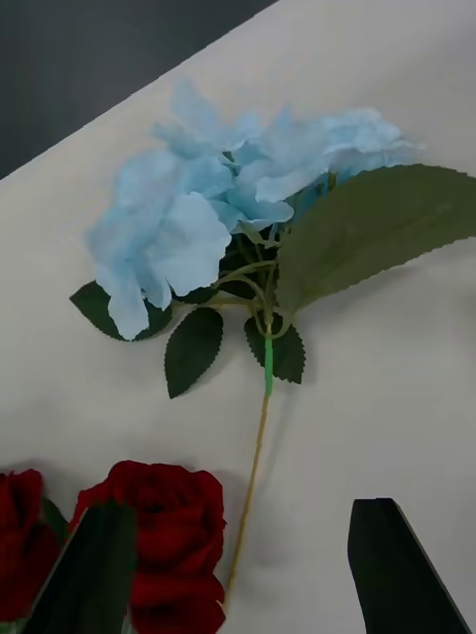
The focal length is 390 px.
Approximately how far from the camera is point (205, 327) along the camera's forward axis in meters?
0.231

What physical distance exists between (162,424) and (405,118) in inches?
8.91

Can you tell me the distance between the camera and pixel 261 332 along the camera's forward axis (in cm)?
21.0

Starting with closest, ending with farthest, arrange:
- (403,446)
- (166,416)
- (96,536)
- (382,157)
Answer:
(96,536) → (382,157) → (403,446) → (166,416)

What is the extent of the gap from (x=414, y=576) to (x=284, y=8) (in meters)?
0.285

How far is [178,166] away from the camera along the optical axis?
0.148 metres

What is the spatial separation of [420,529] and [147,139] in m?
0.280

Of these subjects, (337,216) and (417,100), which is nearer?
(337,216)

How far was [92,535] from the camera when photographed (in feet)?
0.311

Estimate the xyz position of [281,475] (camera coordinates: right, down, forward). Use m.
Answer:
(0.028, 0.090, 0.223)

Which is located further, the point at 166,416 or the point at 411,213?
the point at 166,416

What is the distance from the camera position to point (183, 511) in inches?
7.48

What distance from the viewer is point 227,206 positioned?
0.168 metres

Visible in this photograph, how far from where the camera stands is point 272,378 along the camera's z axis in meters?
0.226

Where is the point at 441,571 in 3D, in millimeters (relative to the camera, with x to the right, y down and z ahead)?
(108, 131, 200)

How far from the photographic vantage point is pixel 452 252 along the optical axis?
0.204 meters

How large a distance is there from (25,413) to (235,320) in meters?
0.164

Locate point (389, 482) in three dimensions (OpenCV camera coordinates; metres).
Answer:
(0.084, 0.088, 0.208)

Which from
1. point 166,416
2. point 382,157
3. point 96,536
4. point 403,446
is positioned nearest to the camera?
point 96,536

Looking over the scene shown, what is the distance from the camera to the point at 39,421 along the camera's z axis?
26.6cm

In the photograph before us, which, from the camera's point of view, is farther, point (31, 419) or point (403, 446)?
point (31, 419)

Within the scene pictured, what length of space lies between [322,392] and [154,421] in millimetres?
105

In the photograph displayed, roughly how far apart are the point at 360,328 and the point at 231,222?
9.8 cm
